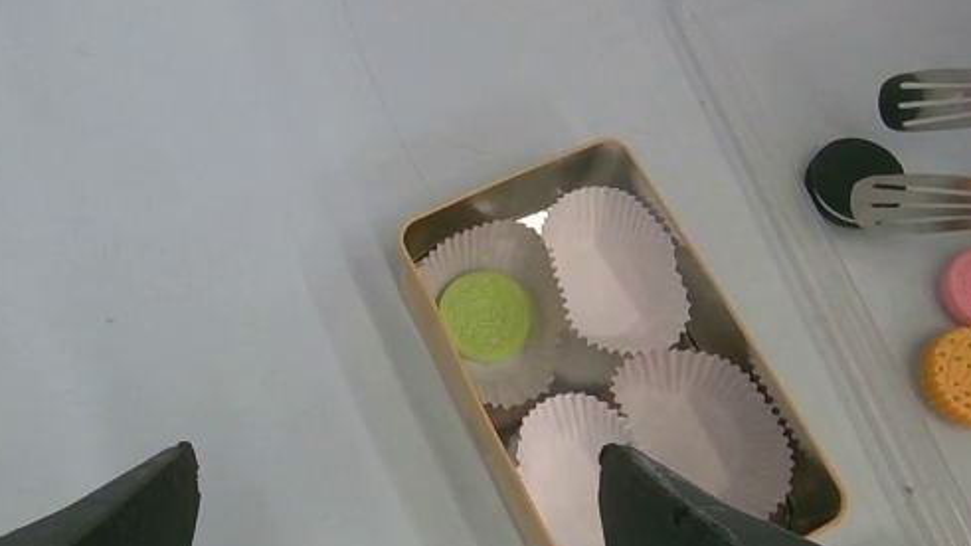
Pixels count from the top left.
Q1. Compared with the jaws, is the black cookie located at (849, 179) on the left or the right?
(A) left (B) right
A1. B

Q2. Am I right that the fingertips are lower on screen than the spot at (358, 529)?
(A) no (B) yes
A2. A

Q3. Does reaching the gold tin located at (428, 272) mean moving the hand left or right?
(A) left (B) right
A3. B

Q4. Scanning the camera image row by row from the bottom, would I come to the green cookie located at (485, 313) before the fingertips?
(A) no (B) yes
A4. A

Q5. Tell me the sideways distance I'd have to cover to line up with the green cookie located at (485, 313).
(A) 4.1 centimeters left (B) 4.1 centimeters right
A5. B

